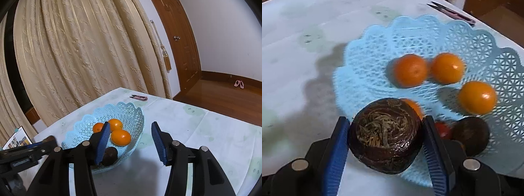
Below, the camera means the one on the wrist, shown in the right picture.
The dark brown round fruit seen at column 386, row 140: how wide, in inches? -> 1.5
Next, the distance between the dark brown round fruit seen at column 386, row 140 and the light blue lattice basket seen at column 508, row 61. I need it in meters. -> 0.211
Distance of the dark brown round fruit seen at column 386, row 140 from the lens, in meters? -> 0.104
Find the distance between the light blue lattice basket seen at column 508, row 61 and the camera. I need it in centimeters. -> 24.7
